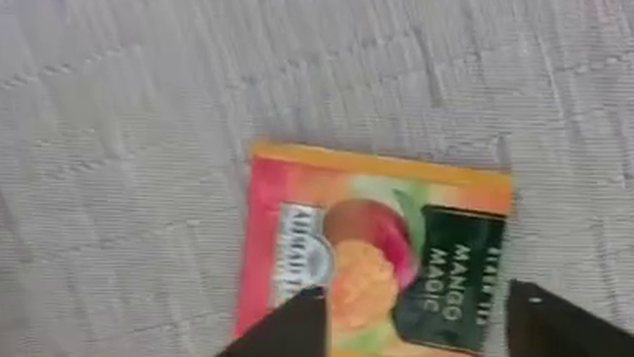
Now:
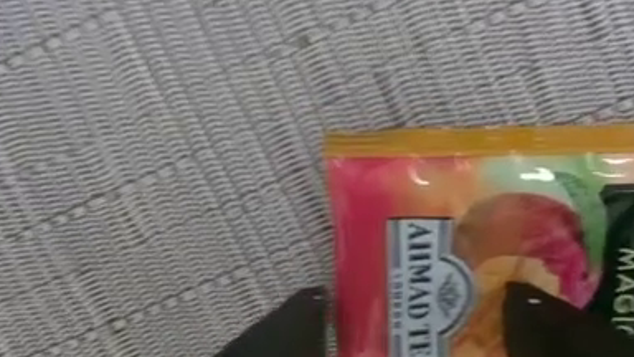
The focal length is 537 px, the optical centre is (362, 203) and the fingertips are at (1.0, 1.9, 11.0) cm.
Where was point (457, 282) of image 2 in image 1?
[322, 253]
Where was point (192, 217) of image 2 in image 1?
[166, 181]
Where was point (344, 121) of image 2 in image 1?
[269, 134]
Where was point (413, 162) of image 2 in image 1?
[307, 167]
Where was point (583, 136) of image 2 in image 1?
[419, 168]
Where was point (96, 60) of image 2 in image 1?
[123, 73]
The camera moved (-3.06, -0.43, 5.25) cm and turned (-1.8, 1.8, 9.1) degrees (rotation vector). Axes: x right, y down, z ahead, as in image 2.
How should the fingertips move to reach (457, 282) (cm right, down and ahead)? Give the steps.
Same point in image 1: (322, 253)
Lens distortion: small
Corrected for the turn = (322, 253) rotated by (1.8, -1.8, -9.1) degrees = (312, 243)
Disparity in x = 312 - 457 = -145 px
Pixels from centre = 312 - 362 = -50 px
Depth = (focal length * move right - pixels from centre * move ahead) / disparity = (537 * (-3.06) - (-50) * 5.25) / (-145) = (-1643.22 - (-262.5)) / (-145) = -1380.72 / (-145) = 9.5 cm
Right of the camera = (x - centre x) * depth / focal length = (457 - 362) * 9.5 / 537 = 1.7 cm
Down from the camera = (y - centre y) * depth / focal length = (282 - 203) * 9.5 / 537 = 1.4 cm
From the fingertips = (right, down, depth) - fingertips = (1.7, 1.4, 9.5) - (1.0, 1.9, 11.0) = (0.7, -0.5, -1.5) cm
If I closed now, would that point be between the fingertips? yes
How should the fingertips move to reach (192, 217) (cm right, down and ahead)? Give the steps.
Same point in image 1: (166, 181)
Lens distortion: small
Corrected for the turn = (166, 181) rotated by (1.8, -1.8, -9.1) degrees = (144, 197)
Disparity in x = 144 - 192 = -48 px
Pixels from centre = 144 - 362 = -218 px
Depth = (focal length * move right - pixels from centre * move ahead) / disparity = (537 * (-3.06) - (-218) * 5.25) / (-48) = (-1643.22 - (-1144.5)) / (-48) = -498.72 / (-48) = 10.4 cm
Right of the camera = (x - centre x) * depth / focal length = (192 - 362) * 10.4 / 537 = -3.3 cm
Down from the camera = (y - centre y) * depth / focal length = (217 - 203) * 10.4 / 537 = 0.3 cm
From the fingertips = (right, down, depth) - fingertips = (-3.3, 0.3, 10.4) - (1.0, 1.9, 11.0) = (-4.3, -1.6, -0.6) cm
If I closed now, would that point be between the fingertips? maybe
